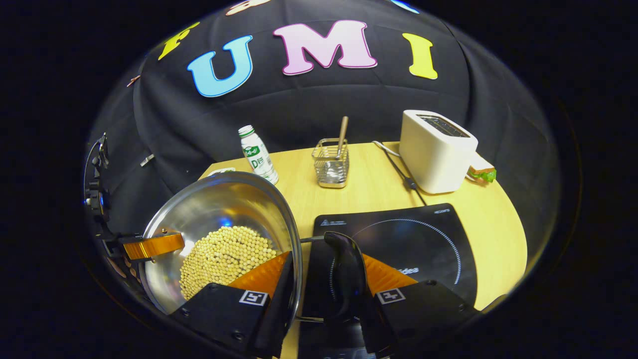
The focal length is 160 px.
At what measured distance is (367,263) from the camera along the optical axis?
0.103 meters

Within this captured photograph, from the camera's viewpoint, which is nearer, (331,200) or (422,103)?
(331,200)

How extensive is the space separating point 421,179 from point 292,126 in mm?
555

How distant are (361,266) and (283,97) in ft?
2.209

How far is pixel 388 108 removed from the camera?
585 mm

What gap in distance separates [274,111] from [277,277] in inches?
26.57

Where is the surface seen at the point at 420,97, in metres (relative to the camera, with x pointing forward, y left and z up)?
(0.526, -0.472, 0.455)

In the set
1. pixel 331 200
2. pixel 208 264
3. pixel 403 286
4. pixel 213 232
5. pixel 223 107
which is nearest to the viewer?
pixel 403 286

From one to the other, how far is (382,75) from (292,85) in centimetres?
37.6

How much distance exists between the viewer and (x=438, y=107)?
54.5 centimetres

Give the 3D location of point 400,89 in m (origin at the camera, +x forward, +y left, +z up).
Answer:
(0.515, -0.353, 0.464)

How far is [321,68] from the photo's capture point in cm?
46.5

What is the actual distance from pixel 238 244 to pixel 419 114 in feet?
1.738

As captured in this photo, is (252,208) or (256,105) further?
(256,105)

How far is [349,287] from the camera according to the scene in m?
0.077

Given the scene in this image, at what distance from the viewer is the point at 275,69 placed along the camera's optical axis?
1.485 ft

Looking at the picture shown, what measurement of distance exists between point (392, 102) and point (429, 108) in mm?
219

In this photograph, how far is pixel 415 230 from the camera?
21.1 cm

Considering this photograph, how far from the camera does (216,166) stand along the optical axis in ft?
2.095

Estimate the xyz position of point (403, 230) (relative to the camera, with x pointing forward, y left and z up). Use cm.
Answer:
(21.9, -13.3, -8.4)

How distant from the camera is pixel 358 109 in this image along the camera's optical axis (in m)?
0.594

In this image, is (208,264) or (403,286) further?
(208,264)

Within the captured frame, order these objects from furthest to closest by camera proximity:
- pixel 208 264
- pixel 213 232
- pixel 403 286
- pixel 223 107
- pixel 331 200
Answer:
1. pixel 223 107
2. pixel 331 200
3. pixel 213 232
4. pixel 208 264
5. pixel 403 286
